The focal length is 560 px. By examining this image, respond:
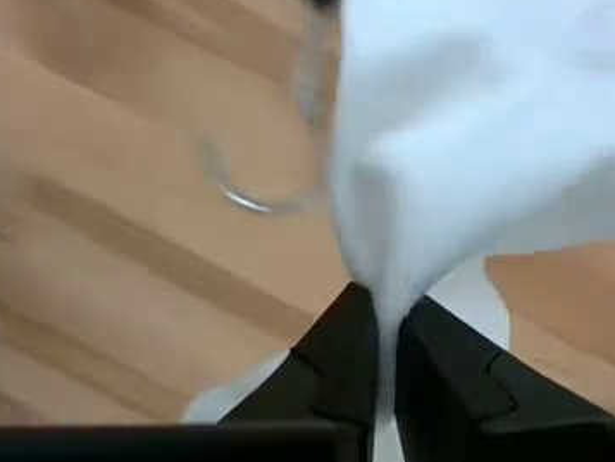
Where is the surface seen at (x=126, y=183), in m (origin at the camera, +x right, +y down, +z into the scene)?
(-0.076, -0.020, 0.241)

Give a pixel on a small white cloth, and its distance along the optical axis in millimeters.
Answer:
(548, 99), 150 millimeters

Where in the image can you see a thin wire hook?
[245, 200]

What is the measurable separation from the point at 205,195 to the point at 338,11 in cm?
9.1

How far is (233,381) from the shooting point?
266mm

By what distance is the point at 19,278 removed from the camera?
27.4cm

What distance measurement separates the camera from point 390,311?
3.62 inches

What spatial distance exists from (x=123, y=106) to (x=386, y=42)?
123mm

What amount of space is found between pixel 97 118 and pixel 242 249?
0.263 ft

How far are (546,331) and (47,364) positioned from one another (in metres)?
0.239

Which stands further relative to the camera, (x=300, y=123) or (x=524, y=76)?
(x=300, y=123)

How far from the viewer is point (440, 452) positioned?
0.232ft

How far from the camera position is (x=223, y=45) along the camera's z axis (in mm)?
210

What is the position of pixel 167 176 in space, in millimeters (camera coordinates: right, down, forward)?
(-57, -23, 235)

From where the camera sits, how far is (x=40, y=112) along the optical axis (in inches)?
9.40

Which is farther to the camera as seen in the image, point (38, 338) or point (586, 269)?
point (38, 338)

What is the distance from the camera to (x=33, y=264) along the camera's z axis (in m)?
0.269

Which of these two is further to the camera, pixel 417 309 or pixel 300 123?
pixel 300 123

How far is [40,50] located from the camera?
0.229 m
